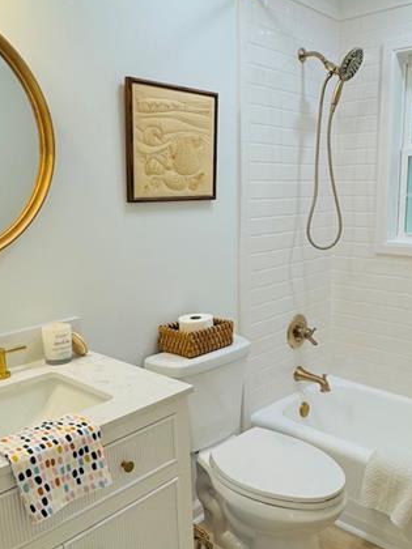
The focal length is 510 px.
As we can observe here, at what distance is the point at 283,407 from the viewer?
99.2 inches

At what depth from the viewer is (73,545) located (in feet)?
3.85

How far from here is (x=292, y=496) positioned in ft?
5.25

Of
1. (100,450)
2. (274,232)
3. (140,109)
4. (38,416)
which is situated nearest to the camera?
(100,450)

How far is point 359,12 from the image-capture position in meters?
2.58

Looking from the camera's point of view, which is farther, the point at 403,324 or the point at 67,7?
the point at 403,324

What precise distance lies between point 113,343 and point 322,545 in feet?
4.04

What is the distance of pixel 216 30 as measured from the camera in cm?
205

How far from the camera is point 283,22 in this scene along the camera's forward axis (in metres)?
2.34

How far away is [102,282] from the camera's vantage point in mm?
1805

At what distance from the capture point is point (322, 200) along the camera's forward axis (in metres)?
2.70

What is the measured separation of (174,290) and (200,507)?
94 cm

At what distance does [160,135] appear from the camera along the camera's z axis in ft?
6.19

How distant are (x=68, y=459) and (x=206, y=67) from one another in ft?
5.12

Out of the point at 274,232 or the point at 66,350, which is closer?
the point at 66,350

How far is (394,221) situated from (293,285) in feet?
2.12

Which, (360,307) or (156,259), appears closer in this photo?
(156,259)

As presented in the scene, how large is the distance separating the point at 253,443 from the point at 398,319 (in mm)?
1175

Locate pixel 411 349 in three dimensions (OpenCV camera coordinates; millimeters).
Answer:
(1080, 395, 2587)

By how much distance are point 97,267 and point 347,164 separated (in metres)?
1.59

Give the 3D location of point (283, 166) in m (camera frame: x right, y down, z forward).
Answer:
(0.38, -0.52, 2.45)

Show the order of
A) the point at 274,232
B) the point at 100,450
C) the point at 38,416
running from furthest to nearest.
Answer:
the point at 274,232 > the point at 38,416 > the point at 100,450

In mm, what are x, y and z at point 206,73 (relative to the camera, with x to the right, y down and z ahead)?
(5, -799, 2035)
